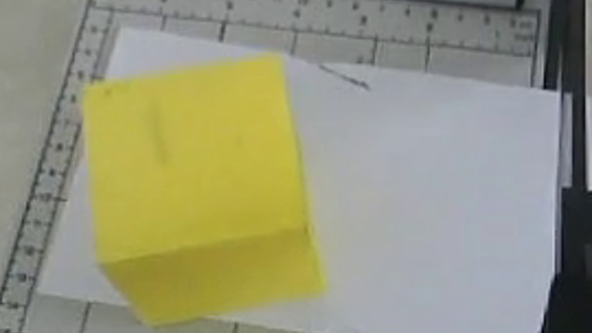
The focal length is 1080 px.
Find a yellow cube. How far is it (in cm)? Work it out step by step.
Pixel: (196, 185)
Opposite edges: (173, 71), (219, 312)
Size in pixels = sqrt((219 - 173)**2 + (312 - 71)**2) = 245 px
True size ~ 7.8 cm
Distance from the camera = focal length * true size / size in pixels = 1080 * 7.8 / 245 = 34.4 cm
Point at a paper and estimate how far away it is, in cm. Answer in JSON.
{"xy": [430, 169], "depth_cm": 37.9}
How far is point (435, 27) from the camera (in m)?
0.40
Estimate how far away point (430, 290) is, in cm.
36.2
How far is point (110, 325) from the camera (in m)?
0.36
